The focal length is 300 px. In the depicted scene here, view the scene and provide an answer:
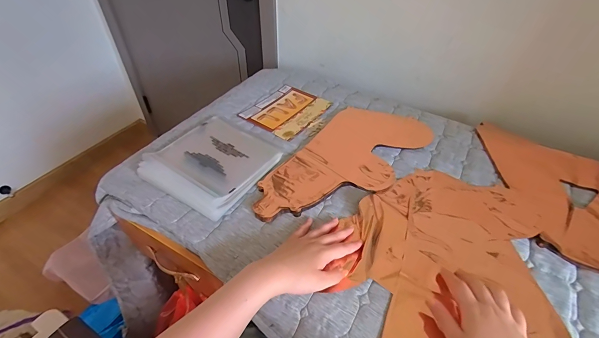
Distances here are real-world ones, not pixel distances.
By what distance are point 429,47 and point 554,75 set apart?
30.4 cm

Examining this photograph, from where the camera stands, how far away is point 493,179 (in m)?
0.605

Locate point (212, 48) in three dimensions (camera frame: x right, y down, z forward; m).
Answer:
(-0.484, -0.669, 1.684)

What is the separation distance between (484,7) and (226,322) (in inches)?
36.00

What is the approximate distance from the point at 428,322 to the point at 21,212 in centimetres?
163.6

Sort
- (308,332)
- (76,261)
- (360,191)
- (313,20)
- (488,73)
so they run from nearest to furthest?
(308,332) → (360,191) → (488,73) → (313,20) → (76,261)

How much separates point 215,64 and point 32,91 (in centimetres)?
83.8

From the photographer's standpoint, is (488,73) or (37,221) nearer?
(488,73)

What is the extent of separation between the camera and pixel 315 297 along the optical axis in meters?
0.436

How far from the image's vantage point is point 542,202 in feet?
1.822

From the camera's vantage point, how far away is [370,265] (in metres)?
0.469

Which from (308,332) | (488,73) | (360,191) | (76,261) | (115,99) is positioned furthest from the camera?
(115,99)

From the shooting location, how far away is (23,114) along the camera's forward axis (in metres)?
1.187

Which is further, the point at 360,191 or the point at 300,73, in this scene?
the point at 300,73

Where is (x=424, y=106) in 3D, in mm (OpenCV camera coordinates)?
(372, -187, 905)

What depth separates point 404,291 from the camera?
439 millimetres

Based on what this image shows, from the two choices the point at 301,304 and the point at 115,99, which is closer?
the point at 301,304

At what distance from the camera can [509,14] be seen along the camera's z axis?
2.485 ft

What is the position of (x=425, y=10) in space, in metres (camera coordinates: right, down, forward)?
(0.338, -0.424, 0.814)

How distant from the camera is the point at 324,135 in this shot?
703 mm

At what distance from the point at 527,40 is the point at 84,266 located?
5.357 feet

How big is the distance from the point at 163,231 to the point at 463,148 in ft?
2.104

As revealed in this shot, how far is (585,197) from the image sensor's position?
1.870 ft
